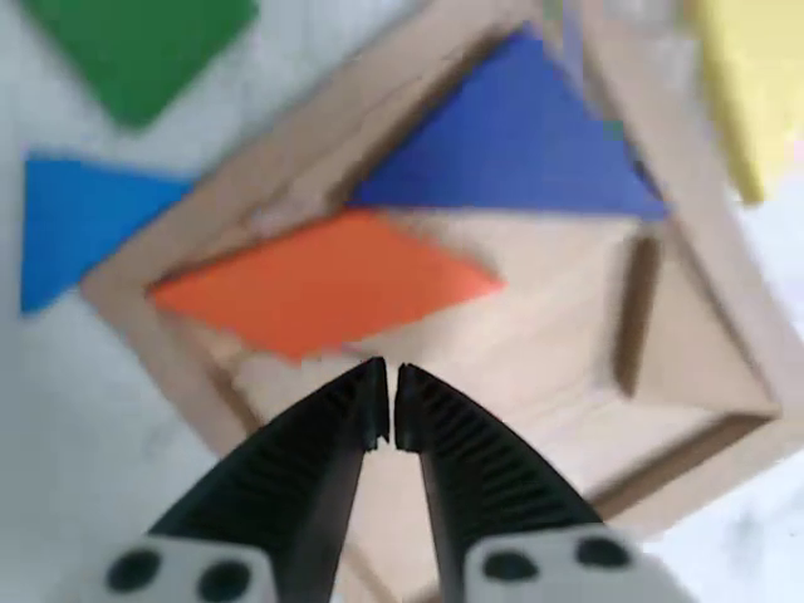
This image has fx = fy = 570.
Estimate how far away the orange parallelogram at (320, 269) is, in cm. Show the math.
True size ≈ 2.8 cm
Endpoints: (305, 227), (346, 343)
Apparent size = √((346 - 305)² + (343 - 227)²) = 123 px
Distance from the camera = focal length · true size / apparent size = 570 · 2.8 / 123 = 13.0 cm
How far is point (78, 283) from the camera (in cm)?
12.5
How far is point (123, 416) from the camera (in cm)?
14.0
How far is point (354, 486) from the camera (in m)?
0.112
